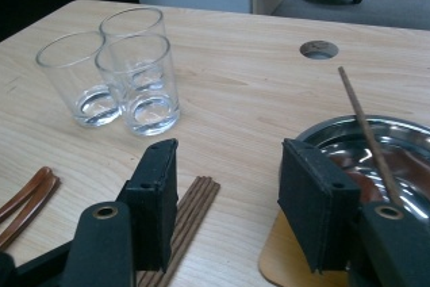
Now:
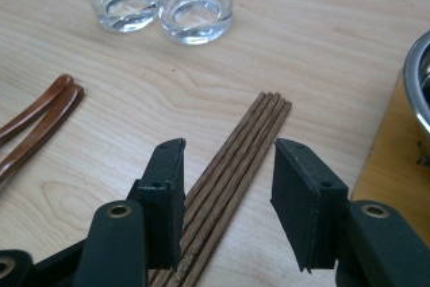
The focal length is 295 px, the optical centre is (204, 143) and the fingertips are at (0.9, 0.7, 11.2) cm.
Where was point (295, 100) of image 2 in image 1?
[223, 181]
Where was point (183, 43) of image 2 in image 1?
[141, 135]
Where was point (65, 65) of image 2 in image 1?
[46, 157]
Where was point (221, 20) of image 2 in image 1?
[170, 114]
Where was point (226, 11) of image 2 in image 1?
[174, 106]
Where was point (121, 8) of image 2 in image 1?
[93, 108]
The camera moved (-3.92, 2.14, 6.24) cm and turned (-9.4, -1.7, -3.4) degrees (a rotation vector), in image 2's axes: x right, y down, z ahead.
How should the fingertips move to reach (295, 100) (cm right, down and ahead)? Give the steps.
Same point in image 1: (223, 181)
Lens distortion: small
With the camera's turn undone = (223, 181) rotated by (9.4, 1.7, 3.4) degrees = (231, 134)
Parallax in x = 231 - 295 = -64 px
Pixels from centre = 231 - 204 = 27 px
Depth = (focal length * move right - pixels from centre * move ahead) / parallax = (295 * (-3.92) - 27 * 6.24) / (-64) = (-1156.4 - 168.48) / (-64) = -1324.88 / (-64) = 20.7 cm
Right of the camera = (x - centre x) * depth / focal length = (295 - 204) * 20.7 / 295 = 6.4 cm
Down from the camera = (y - centre y) * depth / focal length = (100 - 143) * 20.7 / 295 = -3.0 cm
From the fingertips = (right, down, depth) - fingertips = (6.4, -3.0, 20.7) - (0.9, 0.7, 11.2) = (5.5, -3.7, 9.5) cm
If I closed now, would that point be between the fingertips? no
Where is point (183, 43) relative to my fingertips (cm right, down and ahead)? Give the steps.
Same point in image 1: (141, 135)
Lens distortion: small
With the camera's turn undone = (141, 135) rotated by (9.4, 1.7, 3.4) degrees = (151, 83)
Parallax in y = 83 - 43 = 40 px
Pixels from centre = 83 - 143 = -60 px
Depth = (focal length * move down - pixels from centre * move ahead) / parallax = (295 * 2.14 - (-60) * 6.24) / 40 = (631.3 - (-374.4)) / 40 = 1005.7 / 40 = 25.1 cm
Right of the camera = (x - centre x) * depth / focal length = (183 - 204) * 25.1 / 295 = -1.8 cm
Down from the camera = (y - centre y) * depth / focal length = (43 - 143) * 25.1 / 295 = -8.5 cm
From the fingertips = (right, down, depth) - fingertips = (-1.8, -8.5, 25.1) - (0.9, 0.7, 11.2) = (-2.7, -9.2, 13.9) cm
If I closed now, would that point be between the fingertips? no
